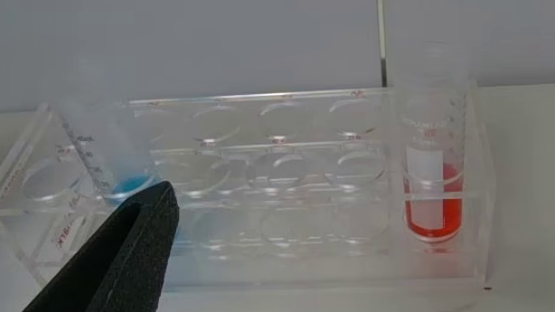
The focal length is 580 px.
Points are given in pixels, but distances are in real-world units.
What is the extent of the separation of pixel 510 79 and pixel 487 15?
56mm

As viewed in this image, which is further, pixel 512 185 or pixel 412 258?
pixel 512 185

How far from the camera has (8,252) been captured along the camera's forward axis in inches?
16.10

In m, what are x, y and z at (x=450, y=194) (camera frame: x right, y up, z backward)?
(0.078, -0.017, -0.254)

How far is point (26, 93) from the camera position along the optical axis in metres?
0.488

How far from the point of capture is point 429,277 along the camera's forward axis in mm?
334

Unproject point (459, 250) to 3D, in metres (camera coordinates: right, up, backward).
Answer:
(0.108, -0.055, -0.332)

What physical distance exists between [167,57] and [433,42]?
192 millimetres

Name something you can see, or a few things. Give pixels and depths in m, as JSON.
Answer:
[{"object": "red tube", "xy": [433, 166], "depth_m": 0.247}]

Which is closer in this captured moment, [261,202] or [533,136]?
[261,202]

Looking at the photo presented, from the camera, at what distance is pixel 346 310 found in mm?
326

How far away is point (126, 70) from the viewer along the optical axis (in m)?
0.458

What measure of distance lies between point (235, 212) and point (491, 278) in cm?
15.5

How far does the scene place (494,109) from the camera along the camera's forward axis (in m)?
0.416

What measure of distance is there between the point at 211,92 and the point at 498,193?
8.85 inches

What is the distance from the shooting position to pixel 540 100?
41.2cm

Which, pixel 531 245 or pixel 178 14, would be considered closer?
pixel 531 245

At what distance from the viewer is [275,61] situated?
43.5 centimetres
